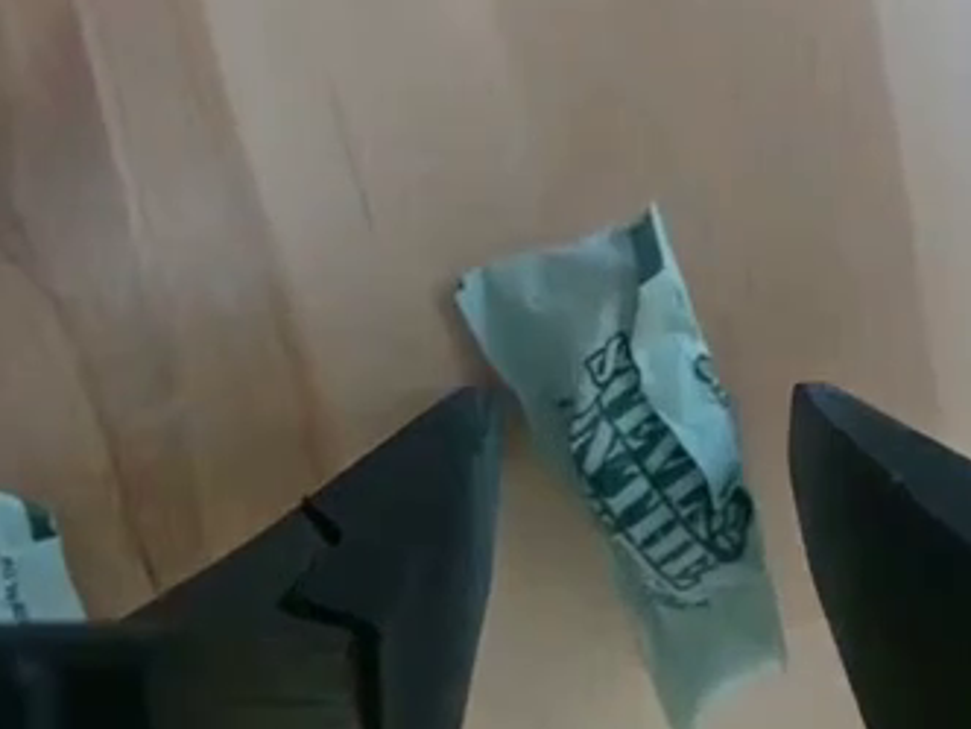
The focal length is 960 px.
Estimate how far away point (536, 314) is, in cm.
10.6
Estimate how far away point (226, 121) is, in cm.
10.1
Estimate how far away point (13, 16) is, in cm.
9.7
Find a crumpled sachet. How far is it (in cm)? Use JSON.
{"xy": [639, 469], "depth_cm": 10.4}
